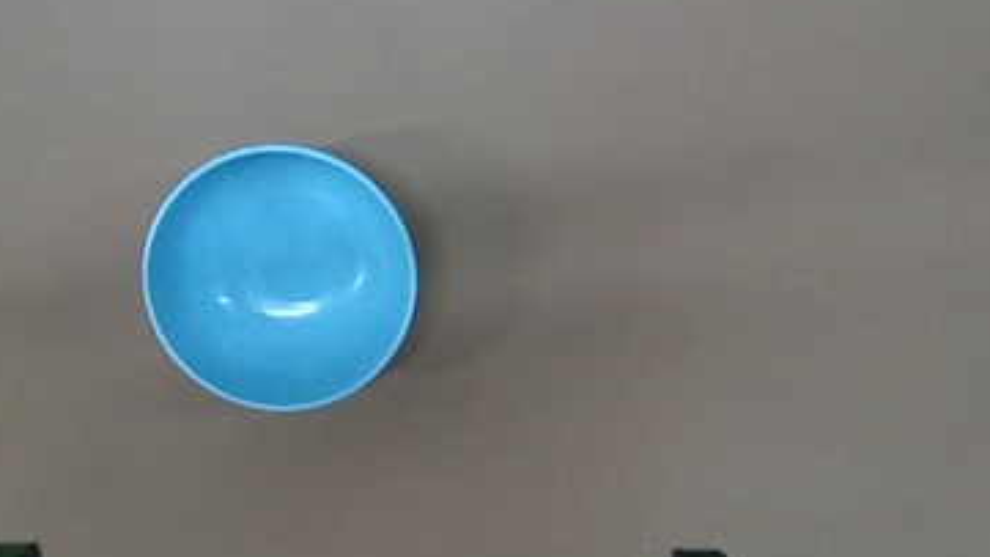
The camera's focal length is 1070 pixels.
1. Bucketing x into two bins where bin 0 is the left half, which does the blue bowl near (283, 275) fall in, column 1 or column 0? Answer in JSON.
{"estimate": "column 0"}
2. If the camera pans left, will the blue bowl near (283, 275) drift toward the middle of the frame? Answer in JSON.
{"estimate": "yes"}
